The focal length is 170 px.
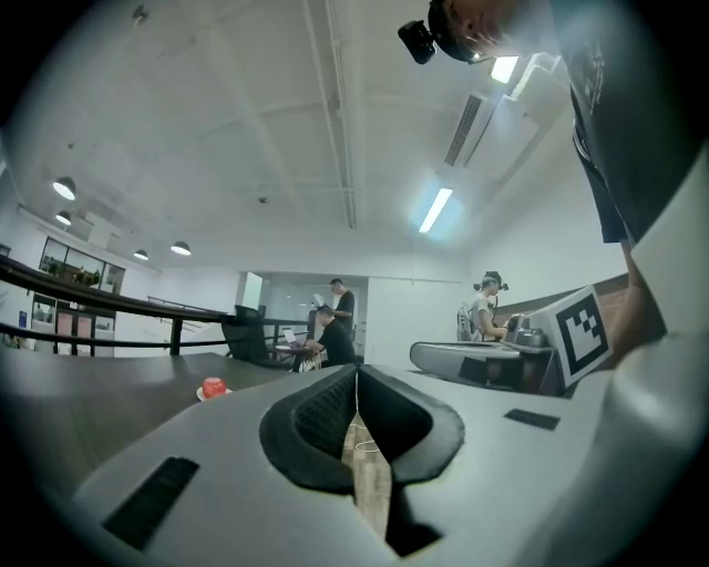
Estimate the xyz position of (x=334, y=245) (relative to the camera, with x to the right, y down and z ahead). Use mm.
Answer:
(-516, -876, 3921)

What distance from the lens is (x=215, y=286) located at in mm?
3922

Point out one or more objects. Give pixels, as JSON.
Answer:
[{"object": "apple", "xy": [213, 387]}]

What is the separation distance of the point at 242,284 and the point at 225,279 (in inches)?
18.93

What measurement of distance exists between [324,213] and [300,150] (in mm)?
1725

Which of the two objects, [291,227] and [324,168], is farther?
[291,227]

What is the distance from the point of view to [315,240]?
394.8 cm

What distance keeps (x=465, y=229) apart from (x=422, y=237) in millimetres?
1126

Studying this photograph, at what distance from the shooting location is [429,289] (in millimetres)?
3725

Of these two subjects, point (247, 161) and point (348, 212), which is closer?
point (247, 161)

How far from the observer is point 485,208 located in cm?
279.2

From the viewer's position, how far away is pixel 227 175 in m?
2.533

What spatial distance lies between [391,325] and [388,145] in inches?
132.37

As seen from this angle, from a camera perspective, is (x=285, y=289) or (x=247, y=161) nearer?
(x=247, y=161)

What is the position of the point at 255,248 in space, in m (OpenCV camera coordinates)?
(-2.607, -0.865, 3.930)

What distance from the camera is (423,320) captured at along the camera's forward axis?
11.808 ft

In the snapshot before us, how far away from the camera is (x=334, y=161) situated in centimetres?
222.9

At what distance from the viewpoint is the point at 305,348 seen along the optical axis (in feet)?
5.675
